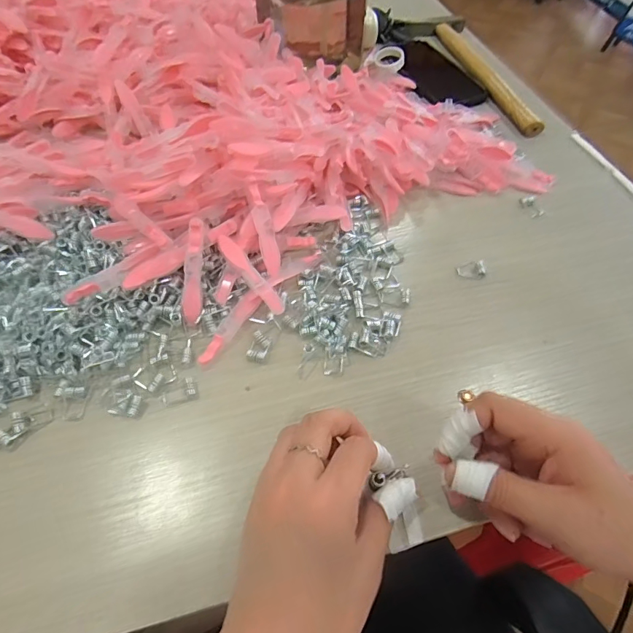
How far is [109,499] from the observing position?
0.864 feet

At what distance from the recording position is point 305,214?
37.4cm

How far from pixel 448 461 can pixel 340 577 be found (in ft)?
0.287

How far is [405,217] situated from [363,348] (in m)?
0.153

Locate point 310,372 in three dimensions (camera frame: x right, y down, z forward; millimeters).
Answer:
(-4, 40, 314)

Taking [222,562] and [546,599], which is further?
[546,599]

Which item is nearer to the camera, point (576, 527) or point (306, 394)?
point (576, 527)

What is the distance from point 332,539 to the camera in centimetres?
19.5

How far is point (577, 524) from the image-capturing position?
208 mm

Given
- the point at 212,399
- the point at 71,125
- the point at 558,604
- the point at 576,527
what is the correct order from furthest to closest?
the point at 71,125 → the point at 558,604 → the point at 212,399 → the point at 576,527

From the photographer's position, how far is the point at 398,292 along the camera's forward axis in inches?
13.94

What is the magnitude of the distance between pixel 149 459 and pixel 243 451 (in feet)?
0.197

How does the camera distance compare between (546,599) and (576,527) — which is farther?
(546,599)

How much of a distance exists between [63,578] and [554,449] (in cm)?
27.2

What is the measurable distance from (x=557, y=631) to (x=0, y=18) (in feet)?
2.469

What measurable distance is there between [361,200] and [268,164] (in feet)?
0.319

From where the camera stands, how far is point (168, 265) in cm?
33.5

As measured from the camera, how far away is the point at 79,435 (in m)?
0.283

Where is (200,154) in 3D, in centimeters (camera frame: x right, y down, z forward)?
(-9.6, -13.4, 36.1)

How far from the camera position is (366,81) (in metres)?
0.490

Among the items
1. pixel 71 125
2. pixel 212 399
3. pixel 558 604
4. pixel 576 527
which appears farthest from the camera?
pixel 71 125

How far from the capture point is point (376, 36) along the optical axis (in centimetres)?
58.9

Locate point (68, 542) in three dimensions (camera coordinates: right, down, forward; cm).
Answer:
(-14.2, 12.9, 25.0)
